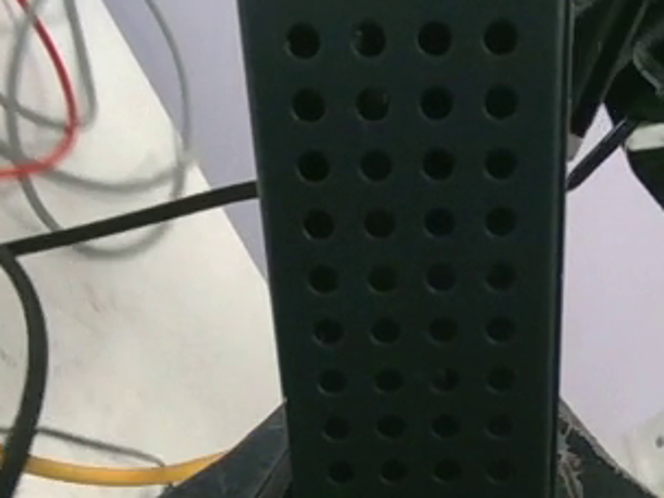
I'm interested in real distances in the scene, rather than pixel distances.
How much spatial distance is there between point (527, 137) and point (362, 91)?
1.4 centimetres

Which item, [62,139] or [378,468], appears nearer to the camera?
[378,468]

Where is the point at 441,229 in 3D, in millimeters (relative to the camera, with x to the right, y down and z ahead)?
(10, -2, 82)

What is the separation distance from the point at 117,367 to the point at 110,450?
0.065 metres

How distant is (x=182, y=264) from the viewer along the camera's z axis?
0.787 metres

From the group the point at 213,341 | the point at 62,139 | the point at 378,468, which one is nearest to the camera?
the point at 378,468

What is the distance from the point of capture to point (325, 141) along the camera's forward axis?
0.259ft

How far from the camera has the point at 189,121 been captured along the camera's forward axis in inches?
35.30

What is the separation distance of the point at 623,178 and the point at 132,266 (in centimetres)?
43.8

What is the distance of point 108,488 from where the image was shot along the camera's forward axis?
58.3 cm

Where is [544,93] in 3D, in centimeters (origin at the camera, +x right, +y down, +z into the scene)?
(1.7, -1.3, 7.5)

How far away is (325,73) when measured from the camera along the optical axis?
76 mm

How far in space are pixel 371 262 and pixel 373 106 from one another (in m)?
0.014

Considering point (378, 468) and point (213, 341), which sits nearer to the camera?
point (378, 468)

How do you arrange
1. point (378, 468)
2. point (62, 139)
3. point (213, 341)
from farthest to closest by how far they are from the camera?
point (213, 341)
point (62, 139)
point (378, 468)

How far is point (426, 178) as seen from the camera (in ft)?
0.261

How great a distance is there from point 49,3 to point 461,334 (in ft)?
2.478

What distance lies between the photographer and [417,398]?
0.087 metres

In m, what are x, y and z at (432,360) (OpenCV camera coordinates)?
(0.009, 0.010, 0.086)

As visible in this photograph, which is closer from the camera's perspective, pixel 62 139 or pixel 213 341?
pixel 62 139

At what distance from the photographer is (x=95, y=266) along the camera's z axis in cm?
67.9

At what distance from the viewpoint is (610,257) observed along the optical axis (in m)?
0.877
